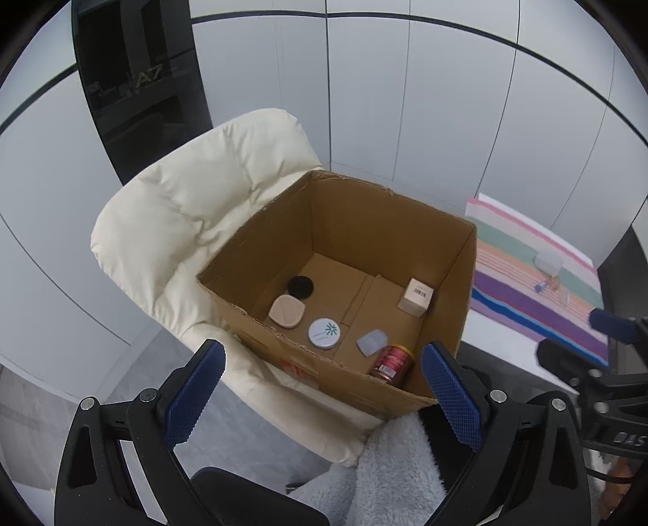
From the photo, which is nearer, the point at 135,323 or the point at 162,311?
the point at 162,311

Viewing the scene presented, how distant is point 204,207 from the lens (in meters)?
0.414

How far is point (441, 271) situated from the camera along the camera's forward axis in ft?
1.376

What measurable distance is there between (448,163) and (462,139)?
0.520 ft

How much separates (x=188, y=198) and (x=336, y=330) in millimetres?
358

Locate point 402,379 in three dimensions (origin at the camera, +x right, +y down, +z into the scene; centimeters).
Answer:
(13.2, 17.3, 36.8)

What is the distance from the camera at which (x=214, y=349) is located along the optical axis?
98 millimetres

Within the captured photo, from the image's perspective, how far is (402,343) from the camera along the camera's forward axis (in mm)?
434

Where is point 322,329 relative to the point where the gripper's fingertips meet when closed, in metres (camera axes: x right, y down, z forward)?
(0.002, 0.064, 0.305)

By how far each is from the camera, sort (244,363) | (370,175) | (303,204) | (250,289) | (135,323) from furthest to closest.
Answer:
1. (370,175)
2. (135,323)
3. (303,204)
4. (250,289)
5. (244,363)

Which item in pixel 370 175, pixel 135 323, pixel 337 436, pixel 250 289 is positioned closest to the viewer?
pixel 337 436

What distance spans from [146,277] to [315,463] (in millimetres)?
713

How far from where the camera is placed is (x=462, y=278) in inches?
12.05

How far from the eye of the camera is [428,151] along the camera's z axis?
1060 millimetres

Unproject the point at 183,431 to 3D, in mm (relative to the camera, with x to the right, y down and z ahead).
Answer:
(-48, 54, 63)

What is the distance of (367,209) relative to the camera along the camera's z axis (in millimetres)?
412

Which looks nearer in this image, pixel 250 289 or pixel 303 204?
pixel 250 289

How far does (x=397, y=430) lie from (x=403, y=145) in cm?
125.9

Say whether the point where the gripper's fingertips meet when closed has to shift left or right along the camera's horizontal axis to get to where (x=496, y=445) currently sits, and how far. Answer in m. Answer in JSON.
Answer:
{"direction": "right", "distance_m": 0.047}

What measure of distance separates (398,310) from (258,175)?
0.401m

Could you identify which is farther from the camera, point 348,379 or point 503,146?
point 503,146

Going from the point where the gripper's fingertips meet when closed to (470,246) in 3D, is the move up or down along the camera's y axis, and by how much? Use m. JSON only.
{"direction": "up", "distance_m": 0.076}

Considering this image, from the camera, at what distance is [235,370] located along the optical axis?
1.010ft

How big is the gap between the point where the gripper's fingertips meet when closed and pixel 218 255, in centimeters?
21.2

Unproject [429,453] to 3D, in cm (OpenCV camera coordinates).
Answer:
(12.3, 20.6, 21.1)

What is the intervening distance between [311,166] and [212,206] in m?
0.243

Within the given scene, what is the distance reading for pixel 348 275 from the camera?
1.741ft
